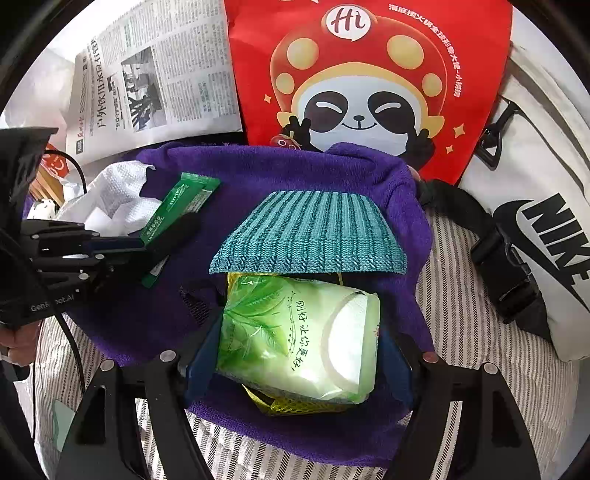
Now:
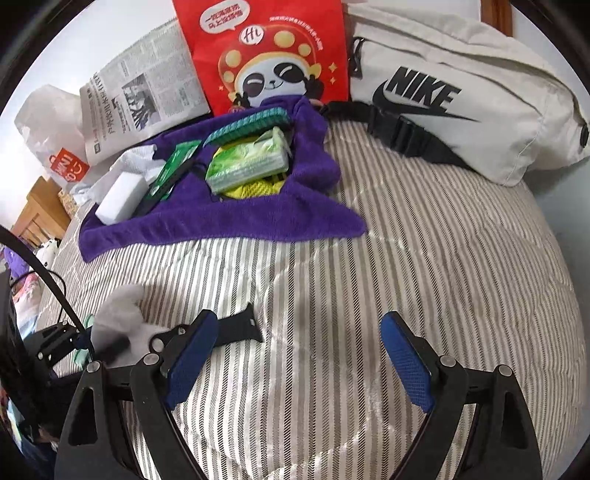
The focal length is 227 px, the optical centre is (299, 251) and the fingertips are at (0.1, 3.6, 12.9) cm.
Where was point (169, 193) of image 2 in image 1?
[157, 274]
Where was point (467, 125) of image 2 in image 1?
[579, 310]
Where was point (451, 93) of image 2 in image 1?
[588, 269]
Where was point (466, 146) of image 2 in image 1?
[563, 326]
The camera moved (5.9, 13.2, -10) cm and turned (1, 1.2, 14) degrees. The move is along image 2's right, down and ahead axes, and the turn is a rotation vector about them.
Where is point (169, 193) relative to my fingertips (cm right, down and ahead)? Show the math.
Same point in image 1: (157, 274)
Lens distortion: too large to triangulate
Depth by eye ≈ 26.0 cm
Right of the camera ≈ -17.4 cm
Down from the camera ≈ -7.7 cm
Offset = (right, down, depth) − fingertips = (-17.4, -7.7, 26.0) − (0.1, 3.6, 12.9) = (-17.5, -11.3, 13.1) cm
Between the fingers? no
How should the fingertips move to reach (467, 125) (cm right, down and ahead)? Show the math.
Same point in image 1: (579, 310)
Lens distortion: too large to triangulate
Depth by eye ≈ 17.0 cm
Right of the camera ≈ 18.6 cm
Down from the camera ≈ -13.9 cm
Offset = (right, down, depth) − fingertips = (18.6, -13.9, 17.0) − (0.1, 3.6, 12.9) = (18.5, -17.5, 4.1) cm
Between the fingers? no
